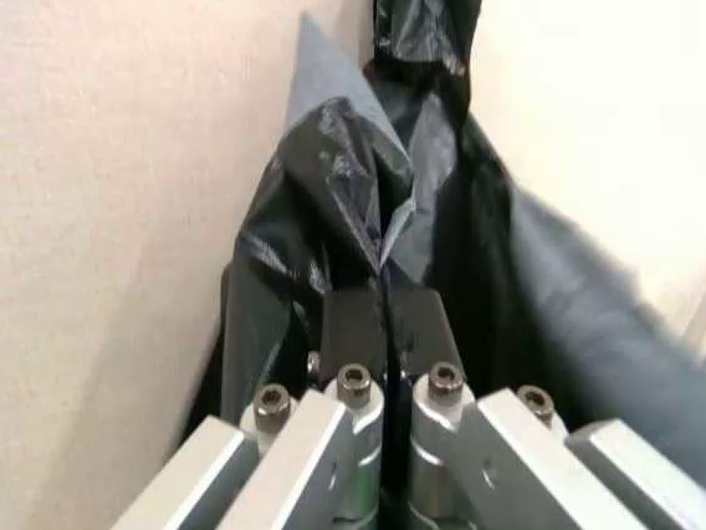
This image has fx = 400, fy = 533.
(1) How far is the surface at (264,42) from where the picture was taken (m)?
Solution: 0.232 m
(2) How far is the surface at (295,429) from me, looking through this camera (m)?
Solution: 0.076 m
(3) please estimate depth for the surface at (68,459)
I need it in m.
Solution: 0.251 m
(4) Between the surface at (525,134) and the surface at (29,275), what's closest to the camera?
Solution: the surface at (29,275)
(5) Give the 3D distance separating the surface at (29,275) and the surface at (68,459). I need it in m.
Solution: 0.099 m
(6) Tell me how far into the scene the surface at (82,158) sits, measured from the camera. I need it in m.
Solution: 0.209 m
